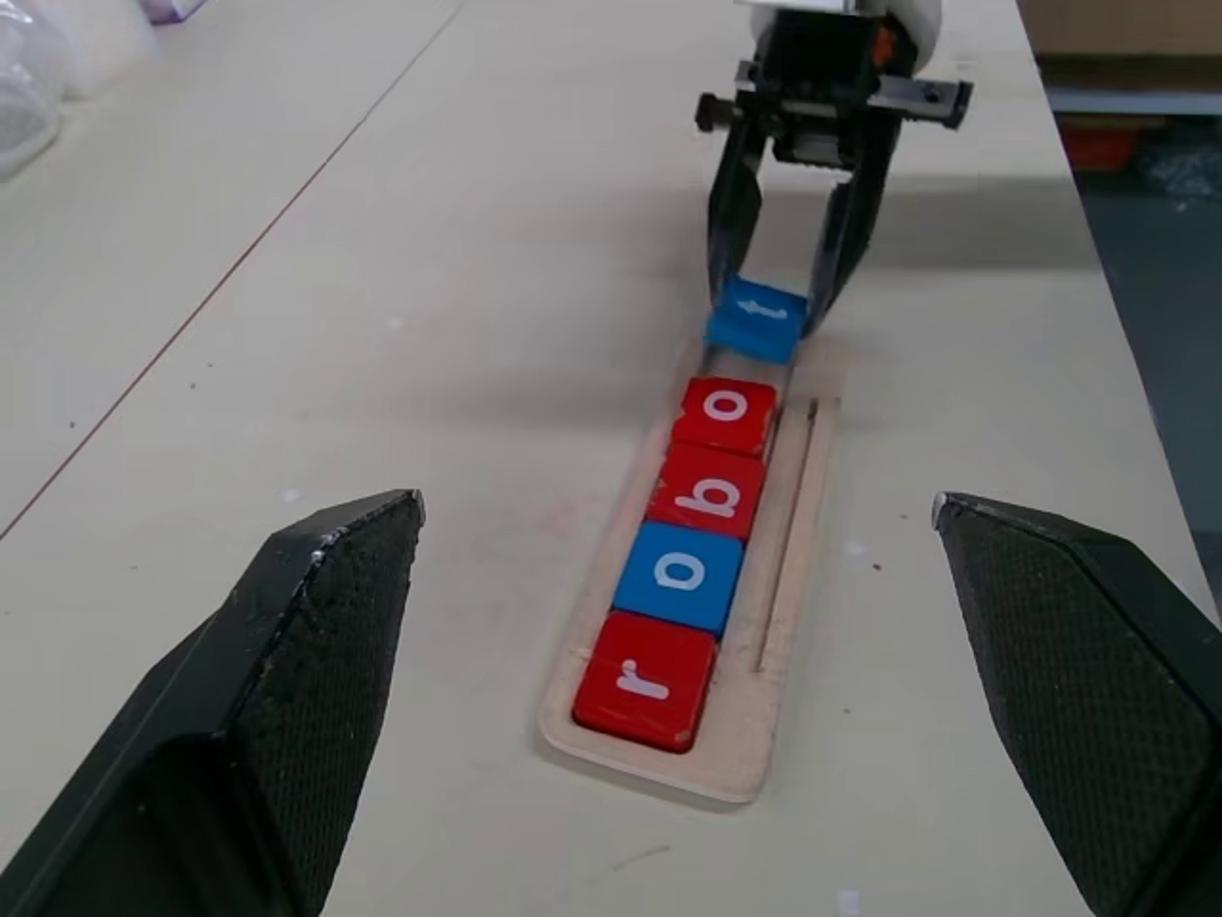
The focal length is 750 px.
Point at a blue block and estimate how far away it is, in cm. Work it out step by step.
Location: (680, 574)
Opposite edges: (629, 560), (734, 590)
Size in the image = √((734 - 629)² + (590 - 560)²) = 109 px
Actual size ≈ 3.1 cm
Depth = focal length × actual size / size in the image = 750 × 3.1 / 109 = 21.3 cm
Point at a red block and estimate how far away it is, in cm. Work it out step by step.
Location: (642, 688)
Opposite edges: (629, 738), (660, 622)
Size in the image = √((660 - 629)² + (738 - 622)²) = 120 px
Actual size ≈ 3.2 cm
Depth = focal length × actual size / size in the image = 750 × 3.2 / 120 = 20.0 cm
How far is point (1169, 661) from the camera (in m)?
0.062
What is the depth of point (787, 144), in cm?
26.7
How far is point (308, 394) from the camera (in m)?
0.278
